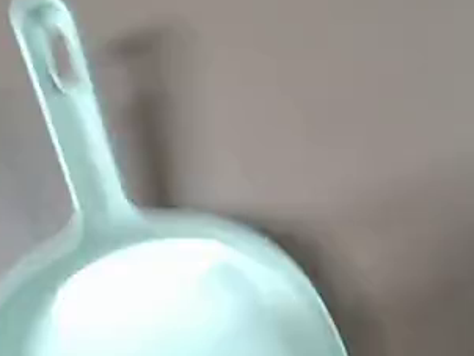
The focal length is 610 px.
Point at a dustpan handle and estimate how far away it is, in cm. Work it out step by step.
Position in the image: (46, 30)
Endpoints: (45, 118), (97, 100)
Span in the image = √((97 − 45)² + (118 − 100)²) = 55 px
True span ≈ 2.9 cm
Depth = focal length × true span ÷ span in the image = 610 × 2.9 ÷ 55 = 32.2 cm
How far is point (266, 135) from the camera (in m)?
0.40
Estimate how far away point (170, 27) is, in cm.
40.4
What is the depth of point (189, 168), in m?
0.40
